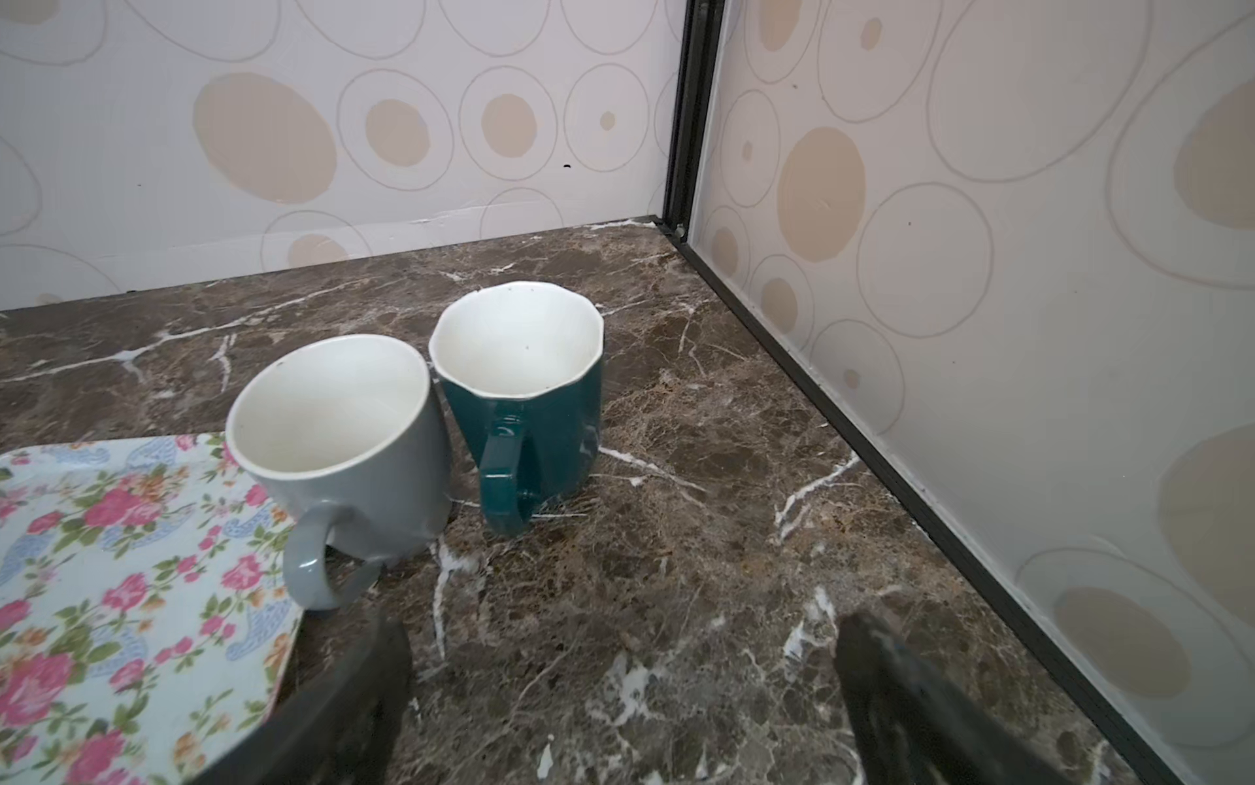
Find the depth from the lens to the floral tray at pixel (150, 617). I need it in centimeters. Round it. Approx. 22 cm.
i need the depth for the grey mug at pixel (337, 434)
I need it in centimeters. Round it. Approx. 23 cm.
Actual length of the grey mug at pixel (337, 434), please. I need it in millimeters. Approx. 110 mm.
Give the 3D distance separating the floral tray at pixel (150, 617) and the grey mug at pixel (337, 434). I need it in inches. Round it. Approx. 5 in.
